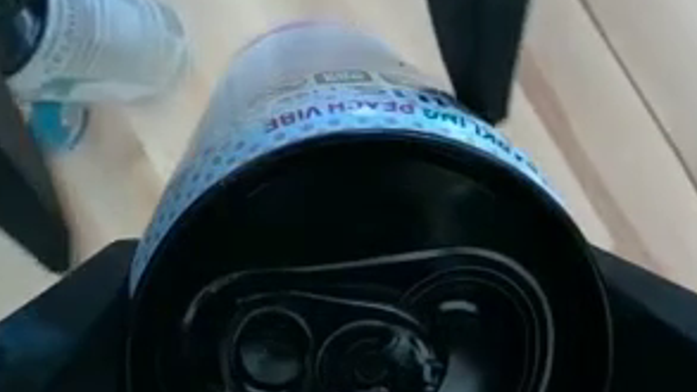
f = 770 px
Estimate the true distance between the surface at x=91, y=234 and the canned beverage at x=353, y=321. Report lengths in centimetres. 34.4 cm
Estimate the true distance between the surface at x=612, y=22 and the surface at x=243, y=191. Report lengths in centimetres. 32.6 cm
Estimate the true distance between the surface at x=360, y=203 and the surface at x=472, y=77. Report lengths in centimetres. 5.0 cm
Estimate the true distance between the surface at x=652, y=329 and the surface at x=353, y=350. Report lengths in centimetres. 3.2 cm
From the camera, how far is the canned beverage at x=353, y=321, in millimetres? 89 mm
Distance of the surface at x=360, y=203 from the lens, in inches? 3.4 in
